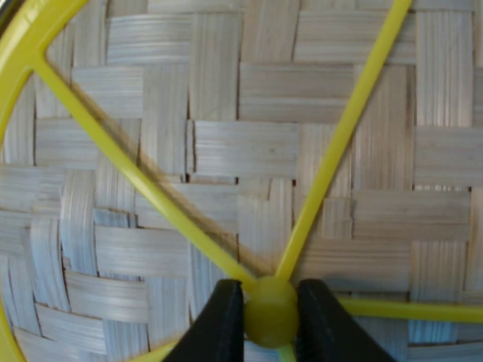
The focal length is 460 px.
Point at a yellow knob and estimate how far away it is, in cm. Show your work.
Pixel: (270, 307)
Endpoints: (271, 276), (271, 348)
Apparent span = 348 − 276 = 72 px
True span ≈ 1.6 cm
Depth = focal length × true span ÷ apparent span = 460 × 1.6 ÷ 72 = 10.2 cm
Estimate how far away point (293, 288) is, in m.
0.11
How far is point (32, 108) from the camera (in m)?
0.13
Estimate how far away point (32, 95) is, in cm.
13.1
